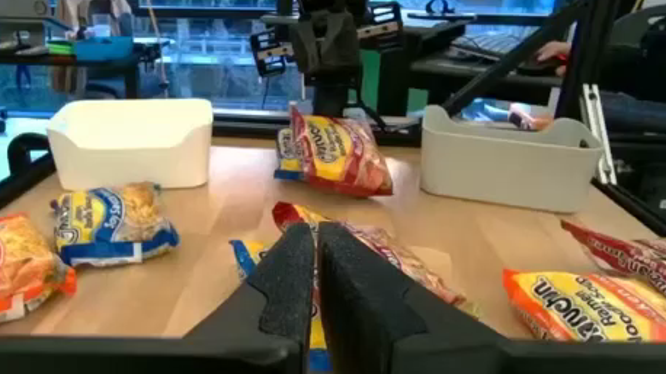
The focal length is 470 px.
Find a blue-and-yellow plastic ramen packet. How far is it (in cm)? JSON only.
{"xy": [112, 230], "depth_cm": 43.7}
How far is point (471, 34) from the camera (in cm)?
134.3
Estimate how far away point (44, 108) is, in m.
3.62
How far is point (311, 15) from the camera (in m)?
0.58
